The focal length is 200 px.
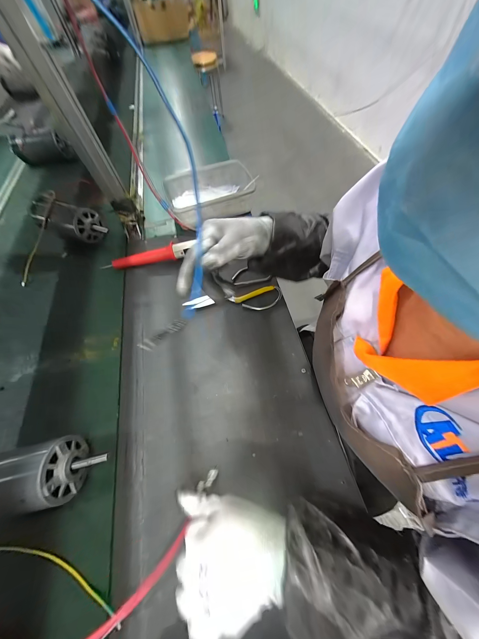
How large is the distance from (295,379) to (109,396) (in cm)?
32.8

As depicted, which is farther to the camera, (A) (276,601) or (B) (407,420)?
(A) (276,601)

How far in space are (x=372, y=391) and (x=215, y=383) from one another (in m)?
0.248

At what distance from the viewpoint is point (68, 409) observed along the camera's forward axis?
0.343 m

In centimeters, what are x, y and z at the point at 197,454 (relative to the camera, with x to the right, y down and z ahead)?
(-6.6, 21.2, 32.0)

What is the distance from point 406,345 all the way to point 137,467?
1.270 ft

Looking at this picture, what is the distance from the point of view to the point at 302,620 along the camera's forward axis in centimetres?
18.4

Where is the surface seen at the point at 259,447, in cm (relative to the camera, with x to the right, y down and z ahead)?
(3.1, 19.8, 31.7)

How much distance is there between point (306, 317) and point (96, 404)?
1041 mm

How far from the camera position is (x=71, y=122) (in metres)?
0.360

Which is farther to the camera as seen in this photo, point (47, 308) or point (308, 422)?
point (47, 308)

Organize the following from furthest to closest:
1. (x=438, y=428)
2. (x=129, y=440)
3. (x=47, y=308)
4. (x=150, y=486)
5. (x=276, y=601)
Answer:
(x=47, y=308)
(x=129, y=440)
(x=150, y=486)
(x=276, y=601)
(x=438, y=428)

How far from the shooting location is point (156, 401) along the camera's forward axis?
13.84 inches

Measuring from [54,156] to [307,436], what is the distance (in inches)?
47.36

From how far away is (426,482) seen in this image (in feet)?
0.488

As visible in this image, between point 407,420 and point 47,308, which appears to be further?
point 47,308

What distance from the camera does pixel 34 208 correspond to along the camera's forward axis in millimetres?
542

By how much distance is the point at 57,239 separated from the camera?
55.6 centimetres

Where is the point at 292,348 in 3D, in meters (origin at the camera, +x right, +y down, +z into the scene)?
(0.099, 0.055, 0.383)

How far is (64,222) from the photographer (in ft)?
1.668

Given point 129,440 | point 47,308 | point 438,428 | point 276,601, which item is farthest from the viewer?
point 47,308

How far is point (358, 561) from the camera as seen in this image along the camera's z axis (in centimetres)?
19.1

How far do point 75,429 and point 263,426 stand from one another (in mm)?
306
